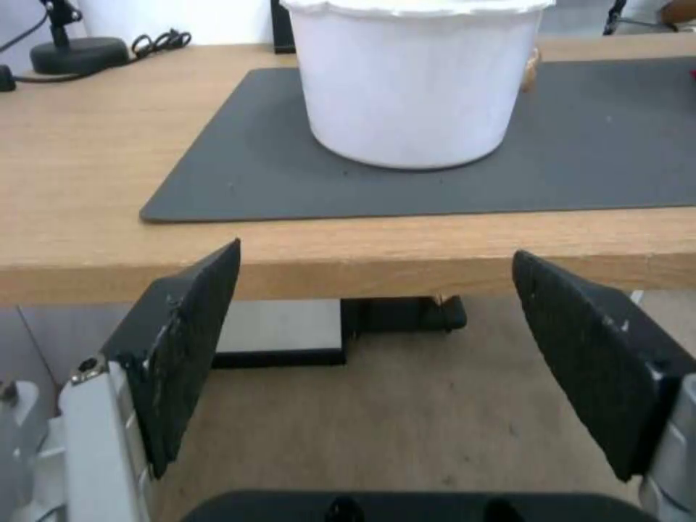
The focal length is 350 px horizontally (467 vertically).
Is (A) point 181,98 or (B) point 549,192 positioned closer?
(B) point 549,192

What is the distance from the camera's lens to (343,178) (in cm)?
30.5

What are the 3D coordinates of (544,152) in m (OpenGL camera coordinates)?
(0.187, 0.079, -0.332)

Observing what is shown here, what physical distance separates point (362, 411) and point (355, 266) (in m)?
0.911

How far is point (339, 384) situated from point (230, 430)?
13.78 inches

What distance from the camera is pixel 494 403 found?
1098mm

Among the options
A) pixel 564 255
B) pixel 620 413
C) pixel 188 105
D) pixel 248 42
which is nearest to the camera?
pixel 620 413

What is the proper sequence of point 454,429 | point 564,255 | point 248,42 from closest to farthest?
point 564,255
point 248,42
point 454,429

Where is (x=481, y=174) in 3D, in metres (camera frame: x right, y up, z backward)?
(0.117, 0.058, -0.306)

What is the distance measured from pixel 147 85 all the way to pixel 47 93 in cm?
13.8

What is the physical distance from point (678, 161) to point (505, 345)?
102.7 cm

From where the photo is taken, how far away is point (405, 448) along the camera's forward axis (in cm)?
100.4

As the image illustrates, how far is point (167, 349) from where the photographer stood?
0.082m

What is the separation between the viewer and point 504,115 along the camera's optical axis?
309 mm

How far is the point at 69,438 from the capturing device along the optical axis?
6.4cm

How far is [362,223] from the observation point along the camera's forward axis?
26.4 centimetres

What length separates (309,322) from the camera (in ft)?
3.930

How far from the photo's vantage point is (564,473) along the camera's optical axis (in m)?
0.952

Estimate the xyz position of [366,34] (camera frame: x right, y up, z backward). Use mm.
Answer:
(14, 122, -249)

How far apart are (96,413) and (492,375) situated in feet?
4.098

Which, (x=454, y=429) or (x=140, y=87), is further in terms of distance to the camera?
(x=454, y=429)

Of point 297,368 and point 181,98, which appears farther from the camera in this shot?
point 297,368

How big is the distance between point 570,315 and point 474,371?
1175 mm
